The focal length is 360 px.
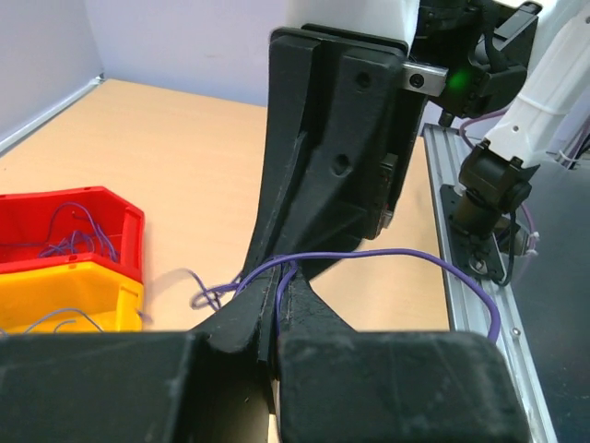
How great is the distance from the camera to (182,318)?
16.27 inches

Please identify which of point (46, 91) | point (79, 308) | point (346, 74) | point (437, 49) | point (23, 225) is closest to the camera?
point (346, 74)

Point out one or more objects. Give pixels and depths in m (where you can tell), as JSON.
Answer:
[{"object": "thin purple cable", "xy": [370, 255]}, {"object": "red bin", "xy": [124, 226], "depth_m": 0.441}]

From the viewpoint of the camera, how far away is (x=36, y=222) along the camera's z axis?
0.435 metres

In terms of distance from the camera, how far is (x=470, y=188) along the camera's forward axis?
50.4 centimetres

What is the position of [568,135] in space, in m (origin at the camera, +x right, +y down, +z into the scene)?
(0.541, -0.183, 0.713)

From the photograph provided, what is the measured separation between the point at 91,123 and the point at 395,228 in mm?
581

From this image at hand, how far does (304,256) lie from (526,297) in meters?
0.472

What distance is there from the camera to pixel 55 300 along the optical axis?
37.1 cm

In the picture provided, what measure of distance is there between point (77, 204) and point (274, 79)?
0.376 m

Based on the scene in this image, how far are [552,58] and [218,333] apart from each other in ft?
1.558

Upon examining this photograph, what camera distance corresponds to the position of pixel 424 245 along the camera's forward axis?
54.2 centimetres

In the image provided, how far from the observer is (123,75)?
812 millimetres

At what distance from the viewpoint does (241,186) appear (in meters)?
0.587

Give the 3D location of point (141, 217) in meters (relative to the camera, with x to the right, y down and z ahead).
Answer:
(-0.203, -0.012, 0.467)

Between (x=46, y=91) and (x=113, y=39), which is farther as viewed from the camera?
(x=113, y=39)

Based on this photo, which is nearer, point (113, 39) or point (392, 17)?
point (392, 17)

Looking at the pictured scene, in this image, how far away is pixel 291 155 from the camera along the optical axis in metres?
0.161
